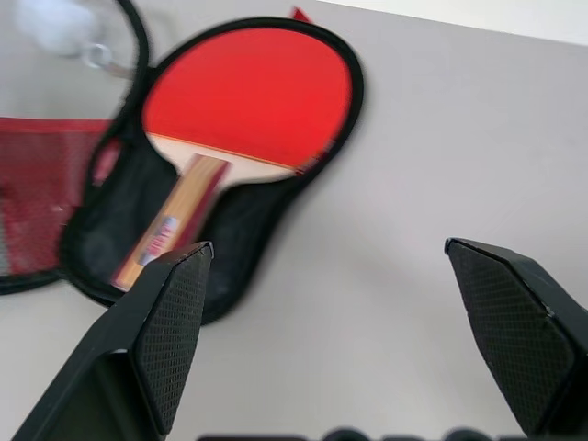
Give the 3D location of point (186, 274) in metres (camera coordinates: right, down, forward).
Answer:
(-0.024, 0.013, 0.084)

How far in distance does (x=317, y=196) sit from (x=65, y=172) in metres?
0.17

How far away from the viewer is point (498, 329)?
0.258 ft

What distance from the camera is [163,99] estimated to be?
11.01 inches

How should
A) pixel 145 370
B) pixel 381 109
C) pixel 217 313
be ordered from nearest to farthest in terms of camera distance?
pixel 145 370, pixel 217 313, pixel 381 109

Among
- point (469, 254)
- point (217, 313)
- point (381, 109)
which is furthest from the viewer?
point (381, 109)

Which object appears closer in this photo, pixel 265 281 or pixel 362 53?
pixel 265 281

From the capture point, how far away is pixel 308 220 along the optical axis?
9.48 inches

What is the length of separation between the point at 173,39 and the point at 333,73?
0.15 m

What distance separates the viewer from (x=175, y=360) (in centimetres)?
7.4

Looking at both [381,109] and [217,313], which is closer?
[217,313]

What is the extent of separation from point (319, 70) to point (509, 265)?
0.26 meters

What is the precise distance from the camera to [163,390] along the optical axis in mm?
68

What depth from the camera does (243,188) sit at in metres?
0.24

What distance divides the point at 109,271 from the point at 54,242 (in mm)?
45

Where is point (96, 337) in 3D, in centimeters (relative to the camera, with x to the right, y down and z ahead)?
(-3.3, 2.0, 6.1)

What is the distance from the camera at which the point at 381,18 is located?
347 millimetres

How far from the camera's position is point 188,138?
26.2 centimetres

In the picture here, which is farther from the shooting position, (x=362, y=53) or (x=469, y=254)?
(x=362, y=53)

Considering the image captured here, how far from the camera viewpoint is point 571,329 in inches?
2.39

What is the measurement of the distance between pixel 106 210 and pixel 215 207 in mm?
70

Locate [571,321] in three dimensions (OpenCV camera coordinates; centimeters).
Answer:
(4.9, 1.8, 6.2)
